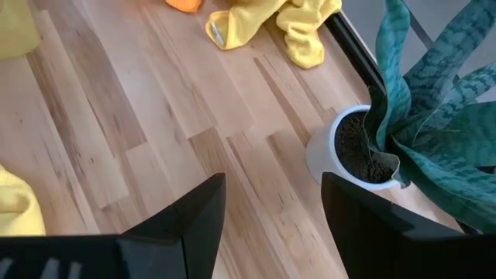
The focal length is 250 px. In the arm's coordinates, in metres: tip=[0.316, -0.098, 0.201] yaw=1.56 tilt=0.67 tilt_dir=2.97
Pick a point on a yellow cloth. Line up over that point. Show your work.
Yellow cloth: at (21, 219)
Spot straight below the gripper: (239, 205)
Error right in the image ≈ -0.215 m
Error up in the image ≈ -0.017 m
Image right, in the arm's axes = (cos(yaw), sin(yaw)) = (cos(1.56), sin(1.56)) = (0.011, 1.000)
Image up, in the arm's axes = (-sin(yaw), cos(yaw)) = (-1.000, 0.011)
Move = error right × image right + error up × image up = -0.215 × (0.011, 1.000) + (-0.017) × (-1.000, 0.011) = (0.015, -0.215) m
Goal = tip + move = (0.316, -0.098) + (0.015, -0.215) = (0.331, -0.313) m
Distance to move = √(0.015² + (-0.215)²) = 0.216 m
Lined up before the move (within 0.02 m)? 0.216 ≥ 0.02, so no
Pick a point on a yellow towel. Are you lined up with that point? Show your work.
Yellow towel: at (233, 24)
Spot straight below the gripper: (239, 205)
Error right in the image ≈ -0.015 m
Error up in the image ≈ 0.248 m
Image right, in the arm's axes = (cos(yaw), sin(yaw)) = (cos(1.56), sin(1.56)) = (0.011, 1.000)
Image up, in the arm's axes = (-sin(yaw), cos(yaw)) = (-1.000, 0.011)
Move = error right × image right + error up × image up = -0.015 × (0.011, 1.000) + 0.248 × (-1.000, 0.011) = (-0.248, -0.012) m
Goal = tip + move = (0.316, -0.098) + (-0.248, -0.012) = (0.068, -0.110) m
Distance to move = √((-0.248)² + (-0.012)²) = 0.248 m
Lined up (within 0.02 m)? 0.248 ≥ 0.02, so no
